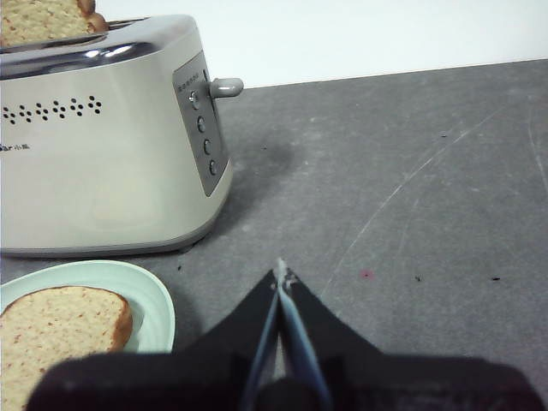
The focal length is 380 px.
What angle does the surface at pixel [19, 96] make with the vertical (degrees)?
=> 2
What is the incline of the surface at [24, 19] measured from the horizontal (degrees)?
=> 79
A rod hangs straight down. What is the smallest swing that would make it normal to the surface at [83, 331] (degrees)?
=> 4
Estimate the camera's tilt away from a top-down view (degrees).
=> 57
